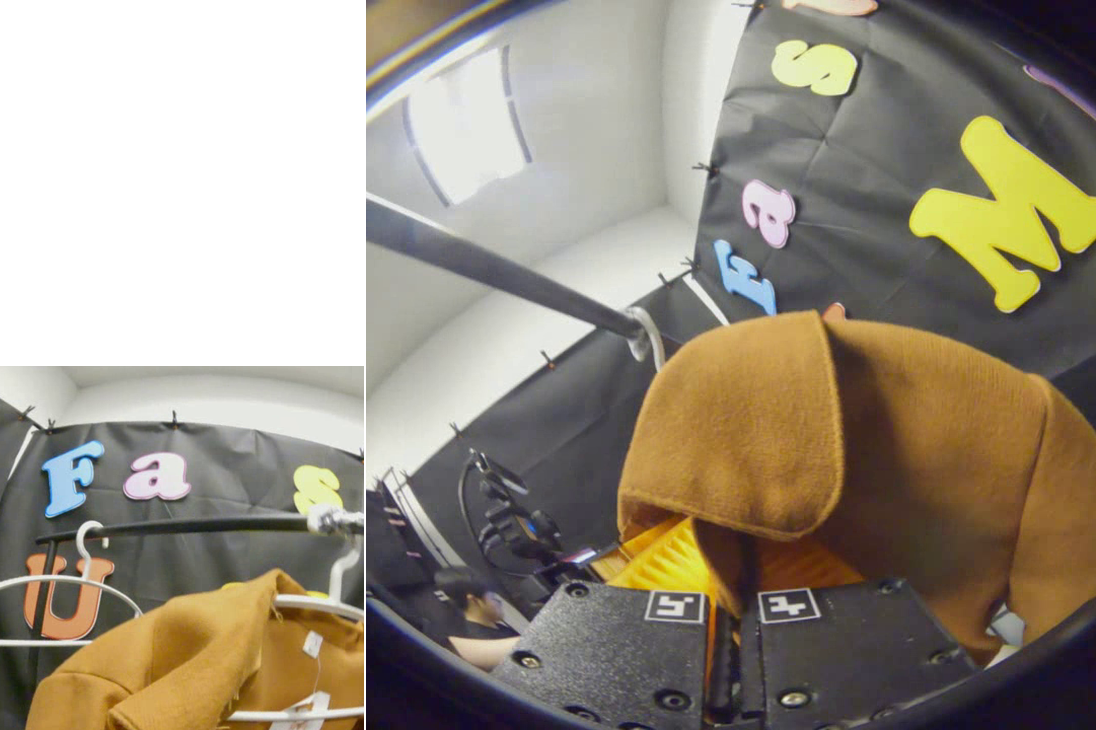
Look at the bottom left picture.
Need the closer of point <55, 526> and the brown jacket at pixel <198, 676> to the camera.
the brown jacket at pixel <198, 676>
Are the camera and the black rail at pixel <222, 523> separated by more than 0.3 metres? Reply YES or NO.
NO
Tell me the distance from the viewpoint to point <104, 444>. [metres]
0.937 metres
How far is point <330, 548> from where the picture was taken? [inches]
30.2 inches
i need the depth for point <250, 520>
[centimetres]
22.9 centimetres
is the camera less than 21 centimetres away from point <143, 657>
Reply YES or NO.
YES
